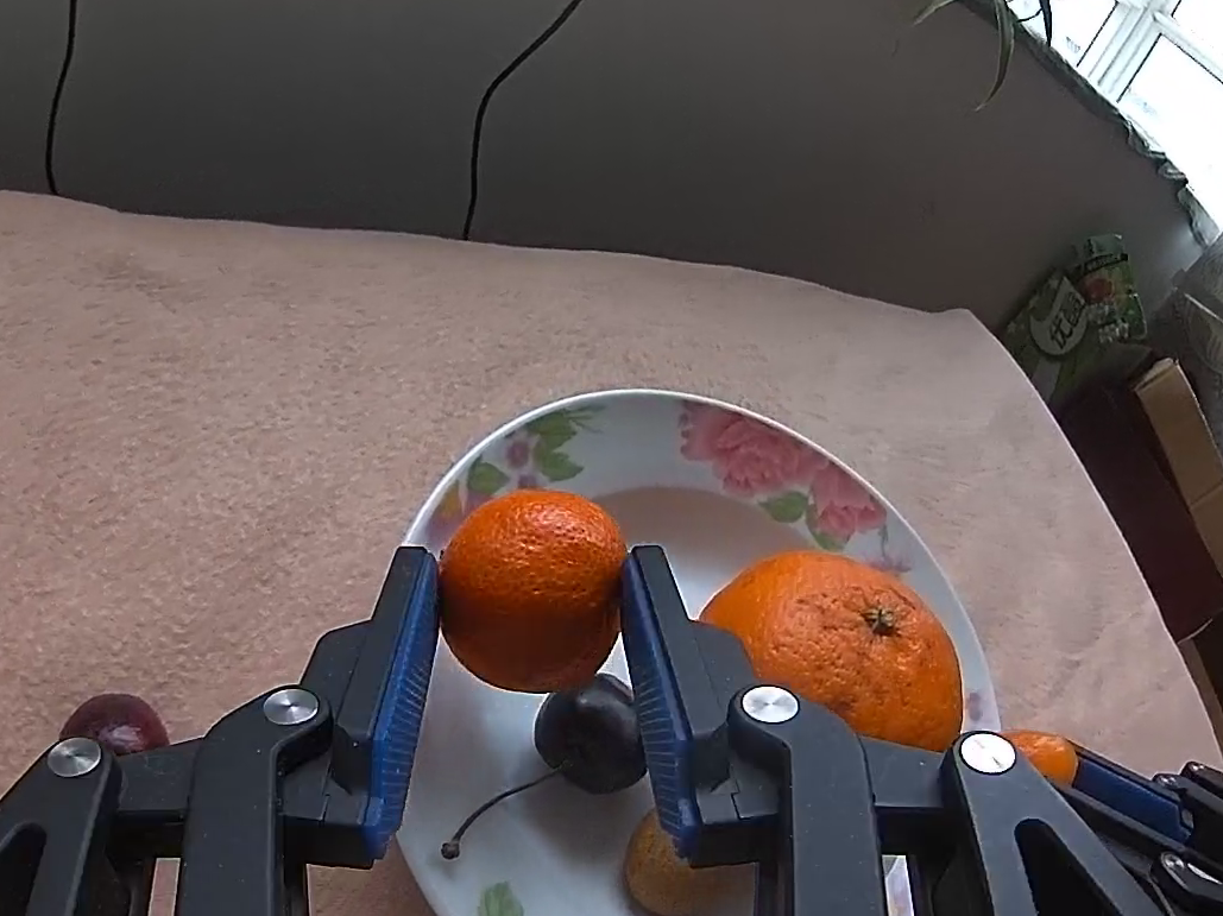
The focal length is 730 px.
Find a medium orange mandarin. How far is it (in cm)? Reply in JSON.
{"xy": [534, 589], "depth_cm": 11.6}
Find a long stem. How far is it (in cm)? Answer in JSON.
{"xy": [590, 732], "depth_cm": 14.1}
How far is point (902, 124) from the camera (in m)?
0.467
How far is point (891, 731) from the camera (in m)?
0.123
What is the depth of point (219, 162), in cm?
35.6
